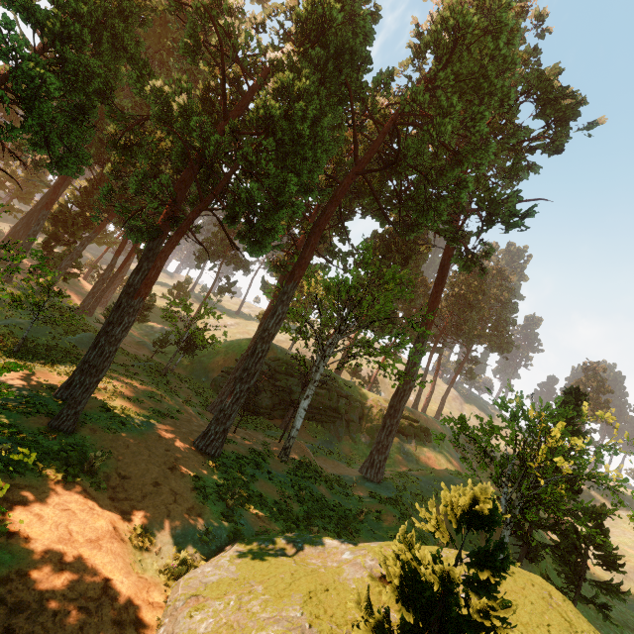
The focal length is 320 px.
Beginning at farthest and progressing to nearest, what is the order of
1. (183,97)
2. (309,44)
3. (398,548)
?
(309,44) → (183,97) → (398,548)

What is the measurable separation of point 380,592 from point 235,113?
23427mm

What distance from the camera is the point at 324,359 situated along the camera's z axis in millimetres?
23469

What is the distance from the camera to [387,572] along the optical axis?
20.1 ft

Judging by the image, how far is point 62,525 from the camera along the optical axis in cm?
852

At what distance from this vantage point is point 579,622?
7406mm

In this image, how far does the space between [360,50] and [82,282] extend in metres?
56.1

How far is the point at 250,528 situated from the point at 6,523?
7565 mm

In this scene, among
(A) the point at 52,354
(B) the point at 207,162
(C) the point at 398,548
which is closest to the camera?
(C) the point at 398,548

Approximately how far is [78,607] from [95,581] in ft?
2.13

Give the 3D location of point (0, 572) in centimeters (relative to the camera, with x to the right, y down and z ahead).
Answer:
(-674, 543, 675)

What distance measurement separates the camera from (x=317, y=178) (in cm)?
2055

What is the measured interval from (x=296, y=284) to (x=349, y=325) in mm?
6550

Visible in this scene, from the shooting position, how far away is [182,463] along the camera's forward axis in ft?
48.3

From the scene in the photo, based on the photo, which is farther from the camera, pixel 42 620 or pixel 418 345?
pixel 418 345

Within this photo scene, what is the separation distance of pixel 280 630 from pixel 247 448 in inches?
591

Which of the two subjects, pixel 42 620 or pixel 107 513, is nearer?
pixel 42 620

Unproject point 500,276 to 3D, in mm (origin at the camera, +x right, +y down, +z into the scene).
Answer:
(37499, -8187, 64688)

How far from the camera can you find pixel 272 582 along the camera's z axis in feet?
26.6

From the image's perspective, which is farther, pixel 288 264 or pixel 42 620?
pixel 288 264

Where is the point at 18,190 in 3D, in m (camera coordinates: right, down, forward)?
(-50.29, -21.27, 53.38)

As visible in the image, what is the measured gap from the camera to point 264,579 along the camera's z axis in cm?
824

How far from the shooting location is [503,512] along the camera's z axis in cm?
1488
